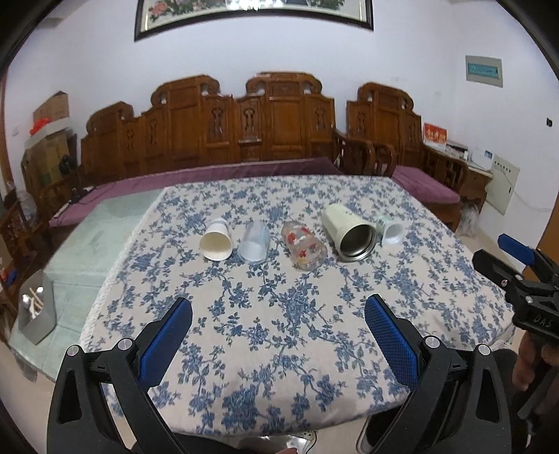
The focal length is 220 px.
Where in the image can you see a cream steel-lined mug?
(348, 232)

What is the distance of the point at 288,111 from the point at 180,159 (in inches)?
32.54

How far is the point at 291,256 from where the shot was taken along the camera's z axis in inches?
18.05

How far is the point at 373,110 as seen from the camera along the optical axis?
1296 millimetres

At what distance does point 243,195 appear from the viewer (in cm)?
70.5

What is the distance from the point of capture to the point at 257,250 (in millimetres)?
424

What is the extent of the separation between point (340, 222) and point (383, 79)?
1.566 m

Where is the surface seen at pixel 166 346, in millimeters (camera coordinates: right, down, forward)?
(-50, 49, 78)

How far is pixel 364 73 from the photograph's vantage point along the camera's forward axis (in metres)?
1.170

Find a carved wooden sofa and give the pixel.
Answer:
(266, 133)

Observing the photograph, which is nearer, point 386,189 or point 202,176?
point 386,189

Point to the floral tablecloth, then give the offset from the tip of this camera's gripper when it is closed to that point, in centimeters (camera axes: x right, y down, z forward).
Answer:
(280, 314), offset (0.1, 9.3, 20.8)

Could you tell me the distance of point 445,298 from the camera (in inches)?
13.35

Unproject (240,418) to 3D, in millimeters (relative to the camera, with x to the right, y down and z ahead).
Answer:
(-50, 232, 200)

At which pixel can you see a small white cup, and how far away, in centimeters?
(390, 231), 47.4 centimeters

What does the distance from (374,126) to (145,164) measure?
1.743m

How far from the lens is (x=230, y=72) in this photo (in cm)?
113.0

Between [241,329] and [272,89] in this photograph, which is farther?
[272,89]

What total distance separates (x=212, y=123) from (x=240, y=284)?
1.292 meters

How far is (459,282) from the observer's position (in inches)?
14.55

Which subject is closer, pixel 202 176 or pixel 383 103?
pixel 202 176

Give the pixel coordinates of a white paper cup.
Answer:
(217,240)

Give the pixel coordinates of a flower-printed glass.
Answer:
[303,247]
